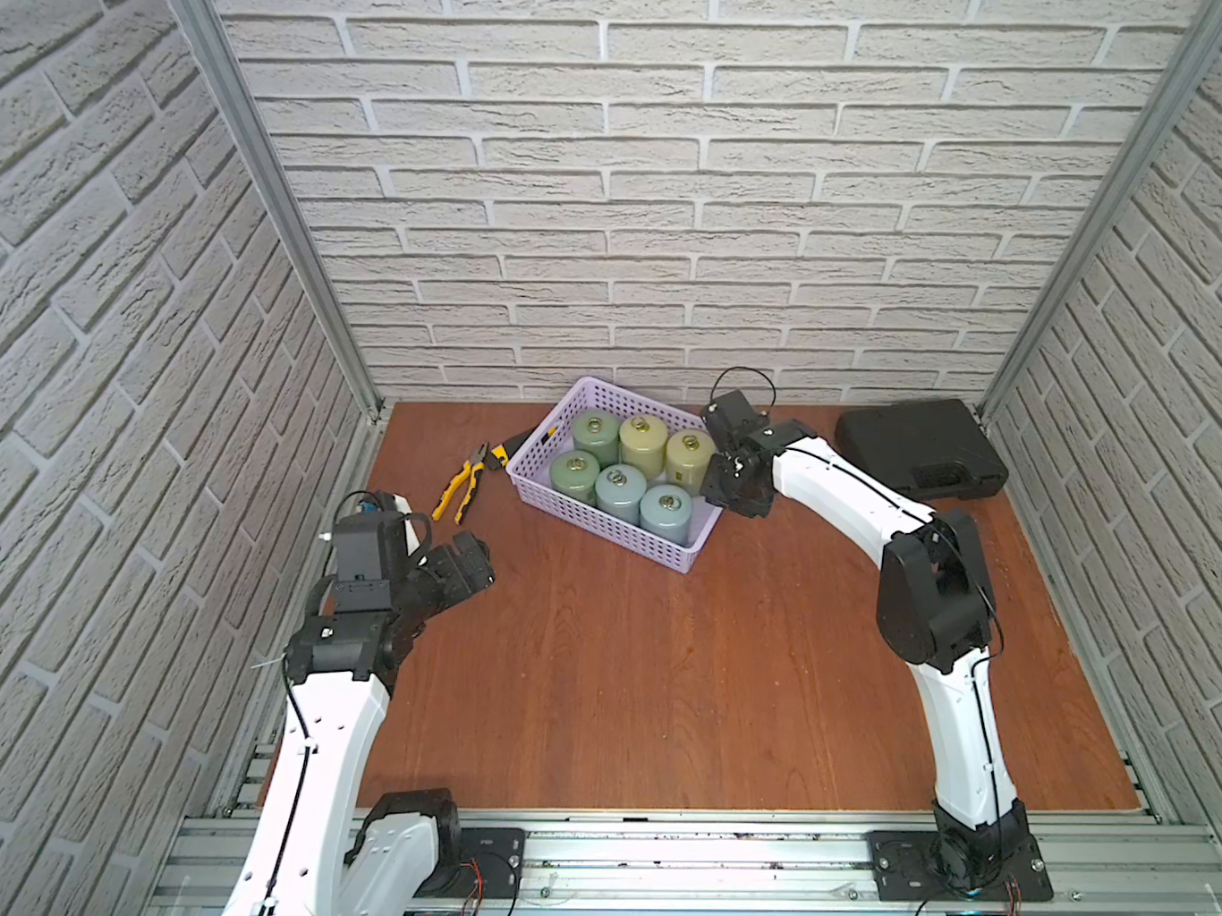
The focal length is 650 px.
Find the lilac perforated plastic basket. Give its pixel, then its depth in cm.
(530, 467), 108.0 cm
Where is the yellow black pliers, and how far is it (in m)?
(485, 458), 1.128 m
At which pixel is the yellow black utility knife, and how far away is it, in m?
(504, 452), 1.129 m
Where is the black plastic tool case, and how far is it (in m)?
(935, 450), 1.089 m
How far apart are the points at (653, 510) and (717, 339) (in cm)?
36.0
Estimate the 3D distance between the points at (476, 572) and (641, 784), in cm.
35.0
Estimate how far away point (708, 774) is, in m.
0.825
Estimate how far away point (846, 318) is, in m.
1.122
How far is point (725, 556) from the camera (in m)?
1.025
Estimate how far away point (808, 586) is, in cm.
99.4
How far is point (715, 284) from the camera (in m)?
1.070
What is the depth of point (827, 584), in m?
1.001
